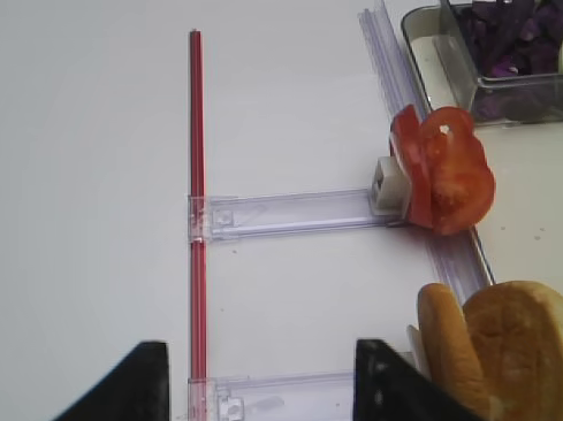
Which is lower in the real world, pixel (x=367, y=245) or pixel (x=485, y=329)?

Pixel (x=367, y=245)

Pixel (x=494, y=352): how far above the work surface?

4.6 cm

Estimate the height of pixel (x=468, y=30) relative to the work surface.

3.4 cm

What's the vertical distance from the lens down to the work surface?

32.9 cm

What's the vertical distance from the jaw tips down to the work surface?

21.2 cm

